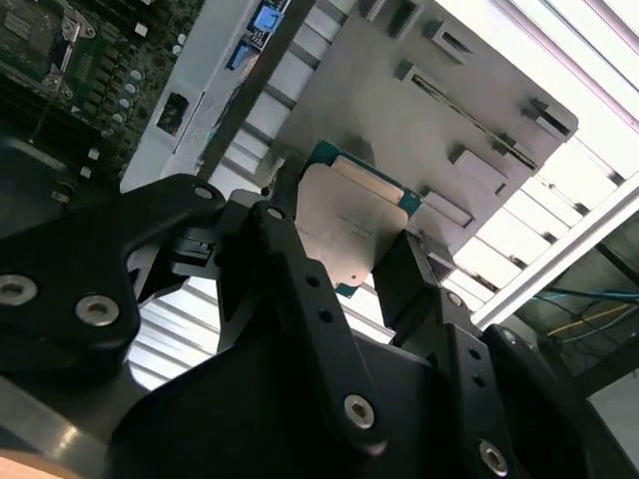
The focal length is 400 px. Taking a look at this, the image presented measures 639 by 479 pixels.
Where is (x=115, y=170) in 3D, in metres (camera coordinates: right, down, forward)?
(-0.186, -0.062, 0.361)

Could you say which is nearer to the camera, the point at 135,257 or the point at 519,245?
the point at 135,257

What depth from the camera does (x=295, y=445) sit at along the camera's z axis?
0.061 m

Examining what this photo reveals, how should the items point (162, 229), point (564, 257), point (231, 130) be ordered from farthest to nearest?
point (564, 257) > point (231, 130) > point (162, 229)

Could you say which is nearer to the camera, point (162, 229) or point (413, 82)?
point (162, 229)

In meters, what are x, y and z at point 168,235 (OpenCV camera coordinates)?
(-0.035, -0.001, 0.091)

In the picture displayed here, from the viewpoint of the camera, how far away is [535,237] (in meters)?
0.407

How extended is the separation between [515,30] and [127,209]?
34.2 cm

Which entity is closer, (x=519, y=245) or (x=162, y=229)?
(x=162, y=229)

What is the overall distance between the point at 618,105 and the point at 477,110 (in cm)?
12.4

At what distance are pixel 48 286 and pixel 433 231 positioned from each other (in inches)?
14.69

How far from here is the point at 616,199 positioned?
15.05 inches

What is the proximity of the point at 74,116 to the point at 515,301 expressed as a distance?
0.484 m

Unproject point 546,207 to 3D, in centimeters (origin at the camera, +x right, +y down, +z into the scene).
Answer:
(22.7, -3.0, 39.0)

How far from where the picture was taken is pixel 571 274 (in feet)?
4.560

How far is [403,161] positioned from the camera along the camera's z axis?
36.3 centimetres

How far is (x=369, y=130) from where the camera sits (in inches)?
13.82

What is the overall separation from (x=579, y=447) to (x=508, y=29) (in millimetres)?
327

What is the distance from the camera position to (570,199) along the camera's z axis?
38.6 cm

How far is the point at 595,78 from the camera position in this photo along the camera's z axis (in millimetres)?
330

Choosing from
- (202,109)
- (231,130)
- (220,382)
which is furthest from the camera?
(231,130)

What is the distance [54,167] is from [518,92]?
413 millimetres

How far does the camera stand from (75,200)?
0.335 m
